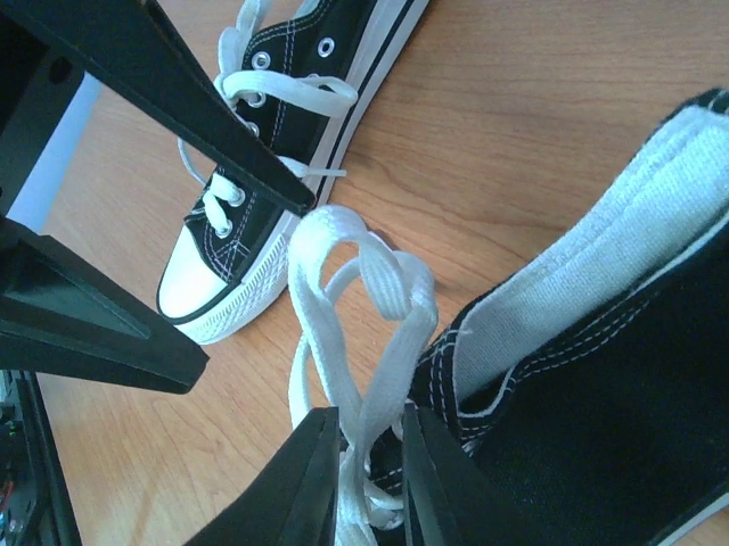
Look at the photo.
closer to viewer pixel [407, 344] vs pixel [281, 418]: pixel [407, 344]
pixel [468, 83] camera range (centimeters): 19.3
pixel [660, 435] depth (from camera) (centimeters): 9.6
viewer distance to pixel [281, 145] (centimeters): 21.9
